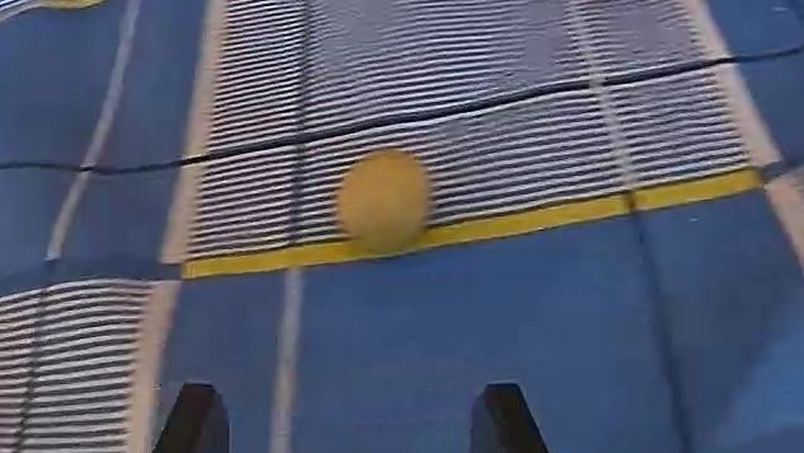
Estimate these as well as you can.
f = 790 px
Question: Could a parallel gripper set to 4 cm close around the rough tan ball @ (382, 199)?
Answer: yep

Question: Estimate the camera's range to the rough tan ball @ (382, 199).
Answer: roughly 20.3 cm

